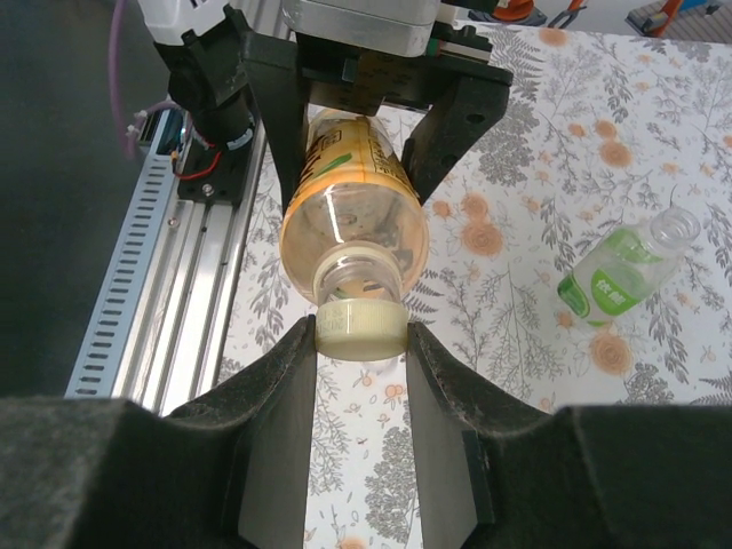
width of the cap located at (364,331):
2.8 cm
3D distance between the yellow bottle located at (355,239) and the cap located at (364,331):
4.1 cm
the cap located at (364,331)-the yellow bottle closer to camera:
the cap
